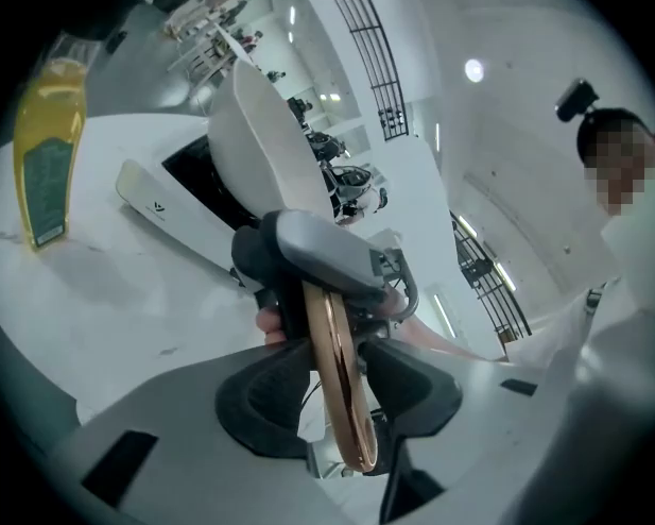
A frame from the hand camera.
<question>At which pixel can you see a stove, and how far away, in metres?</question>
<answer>(205, 195), 0.18 meters</answer>
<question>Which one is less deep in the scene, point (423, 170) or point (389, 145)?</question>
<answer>Point (423, 170).</answer>
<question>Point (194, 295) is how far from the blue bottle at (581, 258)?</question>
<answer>I don't see a blue bottle.</answer>
